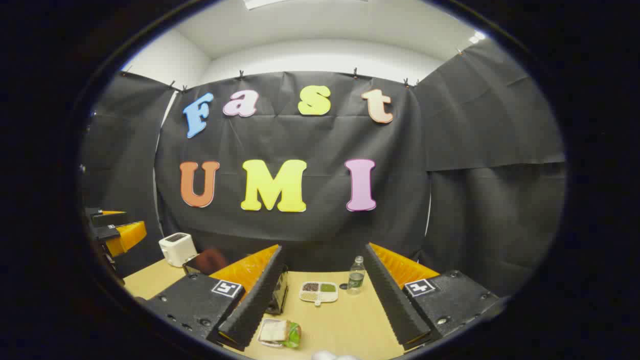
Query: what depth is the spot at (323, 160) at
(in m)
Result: 0.826 m.
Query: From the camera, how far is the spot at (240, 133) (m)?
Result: 0.807 m.
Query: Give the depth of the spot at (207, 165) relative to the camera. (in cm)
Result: 76.3 cm.
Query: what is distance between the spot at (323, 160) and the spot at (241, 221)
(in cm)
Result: 56.0 cm.
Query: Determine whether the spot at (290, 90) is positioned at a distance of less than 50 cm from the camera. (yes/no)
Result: No.
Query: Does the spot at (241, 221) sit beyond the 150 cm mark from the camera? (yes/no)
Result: No.
